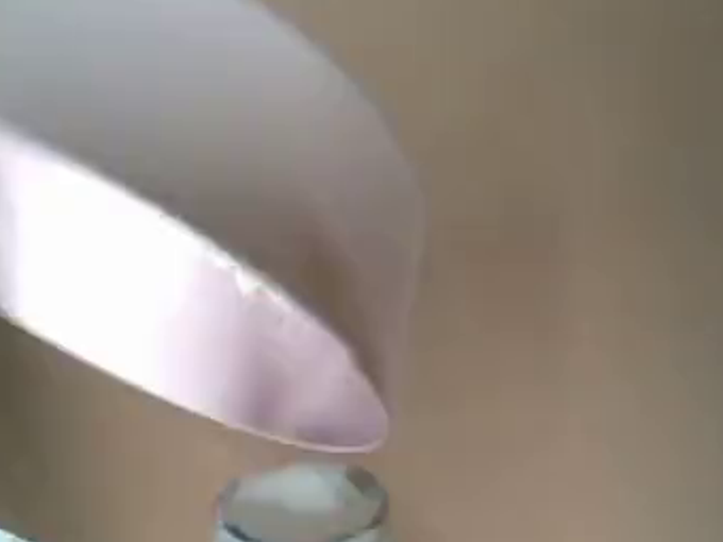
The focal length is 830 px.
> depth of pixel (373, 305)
About 4.9 in.
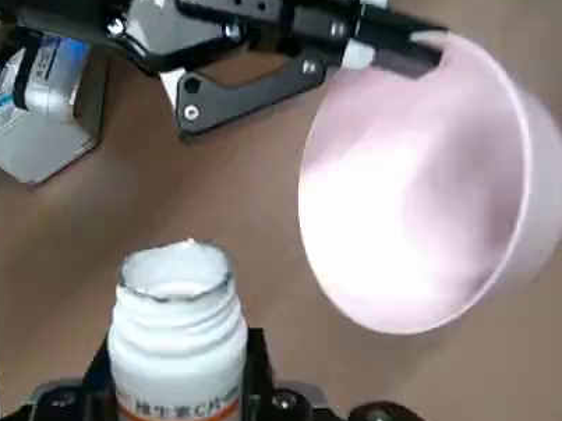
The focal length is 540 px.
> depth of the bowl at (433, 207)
About 9.6 in.
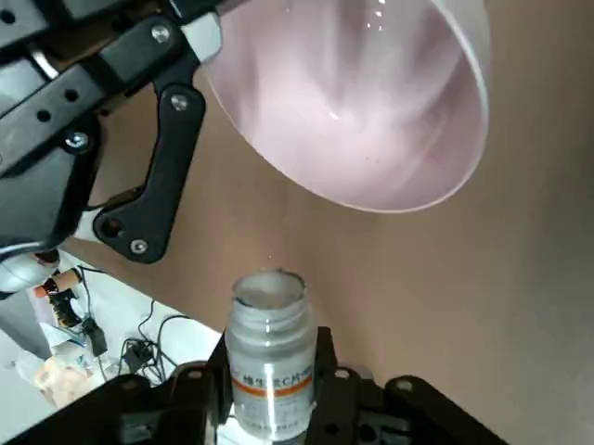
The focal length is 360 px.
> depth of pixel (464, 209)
About 12.8 in.
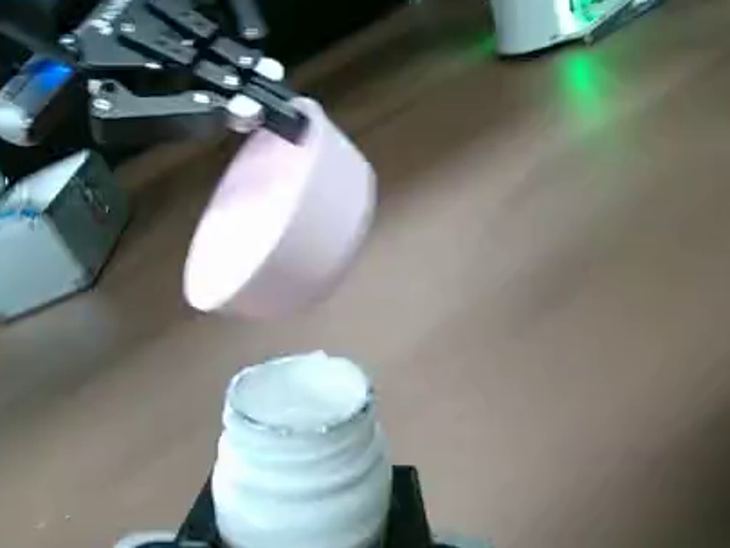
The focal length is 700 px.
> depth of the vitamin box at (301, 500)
About 4.6 in.
